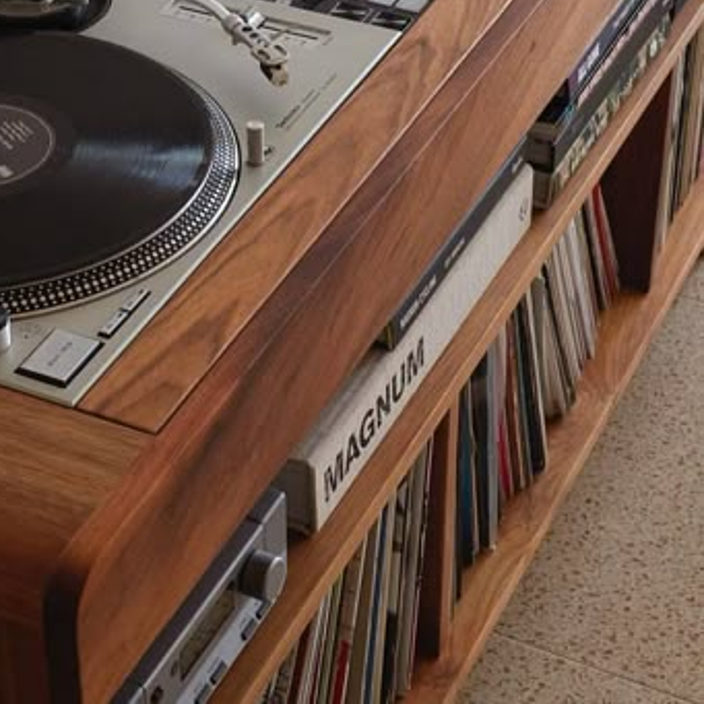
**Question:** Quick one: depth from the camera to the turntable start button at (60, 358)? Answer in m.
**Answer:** 1.87m.

